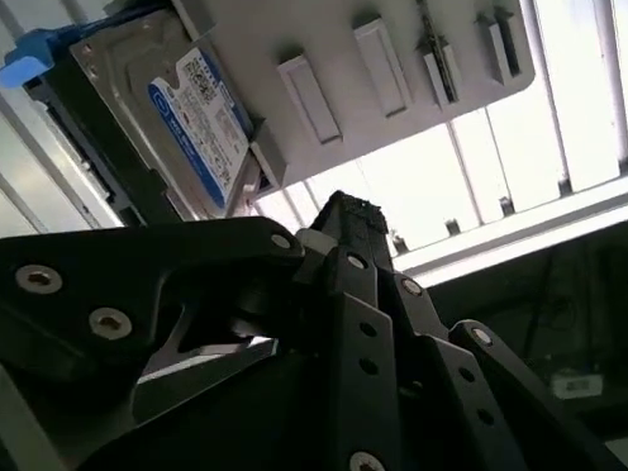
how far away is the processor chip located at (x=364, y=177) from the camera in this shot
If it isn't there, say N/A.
N/A

Say how much deeper the spot at (x=588, y=127) sits than the disk located at (x=190, y=119). If it isn't there, say N/A.
By about 0.096m.

Locate a grey tray and estimate the distance from the camera (meters). If it isn't there, say N/A.
(x=295, y=3), 0.283m

